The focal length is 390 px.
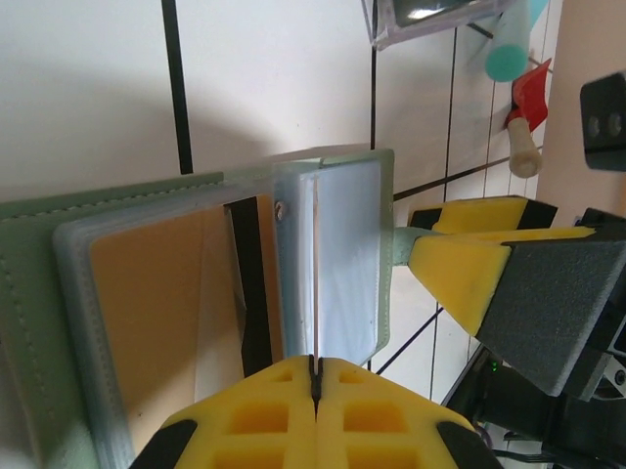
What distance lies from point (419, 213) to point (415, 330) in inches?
3.44

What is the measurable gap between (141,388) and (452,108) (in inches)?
9.43

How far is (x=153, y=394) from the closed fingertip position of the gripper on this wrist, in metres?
0.04

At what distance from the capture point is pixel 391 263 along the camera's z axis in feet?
0.66

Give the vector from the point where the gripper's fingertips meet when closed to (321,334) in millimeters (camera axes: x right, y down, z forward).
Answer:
(3, 5, 62)

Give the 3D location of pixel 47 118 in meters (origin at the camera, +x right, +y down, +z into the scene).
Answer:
(-0.053, -0.024, 0.077)

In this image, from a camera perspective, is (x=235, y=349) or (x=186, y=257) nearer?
(x=186, y=257)

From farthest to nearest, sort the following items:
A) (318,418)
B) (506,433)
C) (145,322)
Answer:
(506,433) > (145,322) > (318,418)

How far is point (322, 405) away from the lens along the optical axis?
69 millimetres

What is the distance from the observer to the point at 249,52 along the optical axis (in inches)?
4.51

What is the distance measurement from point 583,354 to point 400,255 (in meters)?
0.09

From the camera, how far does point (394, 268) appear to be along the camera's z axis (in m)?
0.22

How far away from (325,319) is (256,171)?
0.221 ft

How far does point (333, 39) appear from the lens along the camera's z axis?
0.14 metres

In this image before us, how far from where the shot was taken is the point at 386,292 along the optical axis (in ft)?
0.65

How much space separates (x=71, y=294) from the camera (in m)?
0.08

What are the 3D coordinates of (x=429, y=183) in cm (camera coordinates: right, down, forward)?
(7.3, -3.3, 23.9)

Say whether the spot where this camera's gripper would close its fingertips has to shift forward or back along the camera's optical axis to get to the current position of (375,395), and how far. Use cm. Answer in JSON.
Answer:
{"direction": "back", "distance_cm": 2.2}

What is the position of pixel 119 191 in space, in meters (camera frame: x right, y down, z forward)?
(-0.045, -0.011, 0.090)

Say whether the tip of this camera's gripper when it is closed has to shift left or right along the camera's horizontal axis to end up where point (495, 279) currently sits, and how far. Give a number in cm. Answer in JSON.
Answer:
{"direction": "right", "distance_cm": 6.2}

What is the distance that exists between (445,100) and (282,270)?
0.567ft

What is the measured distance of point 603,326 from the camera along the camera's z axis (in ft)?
0.43

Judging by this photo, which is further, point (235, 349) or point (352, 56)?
point (352, 56)

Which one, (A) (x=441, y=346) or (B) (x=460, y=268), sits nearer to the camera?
(B) (x=460, y=268)

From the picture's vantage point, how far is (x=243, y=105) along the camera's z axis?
115 mm

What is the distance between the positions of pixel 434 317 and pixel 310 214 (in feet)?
0.62

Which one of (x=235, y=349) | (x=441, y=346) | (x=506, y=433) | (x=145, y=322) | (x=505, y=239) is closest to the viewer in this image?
(x=145, y=322)
